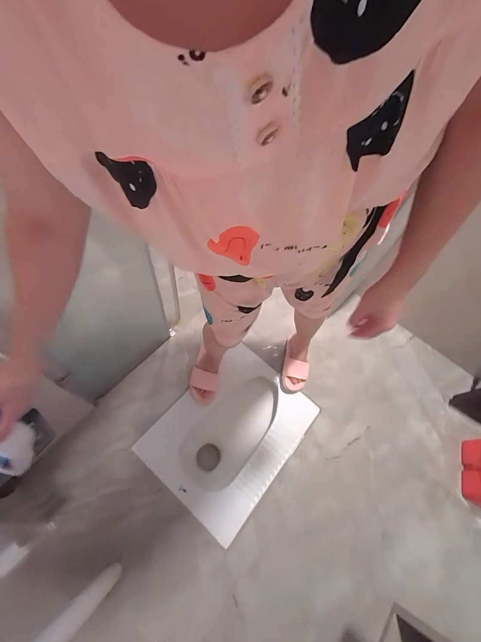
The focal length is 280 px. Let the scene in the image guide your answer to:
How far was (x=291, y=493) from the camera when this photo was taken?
96.3cm

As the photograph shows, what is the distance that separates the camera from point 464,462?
3.478ft

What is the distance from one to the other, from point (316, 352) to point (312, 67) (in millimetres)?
1123

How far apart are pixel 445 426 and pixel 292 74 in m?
1.375

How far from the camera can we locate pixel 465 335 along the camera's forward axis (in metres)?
1.235

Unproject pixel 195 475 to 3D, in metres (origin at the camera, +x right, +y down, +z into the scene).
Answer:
(-0.161, 0.555, 0.994)

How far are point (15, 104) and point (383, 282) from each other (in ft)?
1.464

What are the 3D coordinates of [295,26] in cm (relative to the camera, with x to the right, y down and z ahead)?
(2.5, -13.3, 12.6)

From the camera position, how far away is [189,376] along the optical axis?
3.560 ft

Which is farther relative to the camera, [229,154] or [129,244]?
[129,244]

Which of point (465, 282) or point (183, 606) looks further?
point (465, 282)

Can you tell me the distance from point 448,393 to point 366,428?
406 mm

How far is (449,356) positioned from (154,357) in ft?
4.284

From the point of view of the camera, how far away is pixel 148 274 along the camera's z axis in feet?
3.412

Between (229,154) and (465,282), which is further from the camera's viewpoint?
(465,282)

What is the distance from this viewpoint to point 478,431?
3.626ft

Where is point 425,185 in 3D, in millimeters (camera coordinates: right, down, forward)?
(238, -174, 355)

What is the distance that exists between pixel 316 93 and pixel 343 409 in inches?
44.75

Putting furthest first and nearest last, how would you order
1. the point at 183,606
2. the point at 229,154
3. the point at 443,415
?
the point at 443,415 > the point at 183,606 > the point at 229,154

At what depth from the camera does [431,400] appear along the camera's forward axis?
1.164 meters

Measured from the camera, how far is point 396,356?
4.107 feet

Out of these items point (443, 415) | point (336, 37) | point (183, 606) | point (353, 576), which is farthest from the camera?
point (443, 415)

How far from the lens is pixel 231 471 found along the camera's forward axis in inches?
41.39
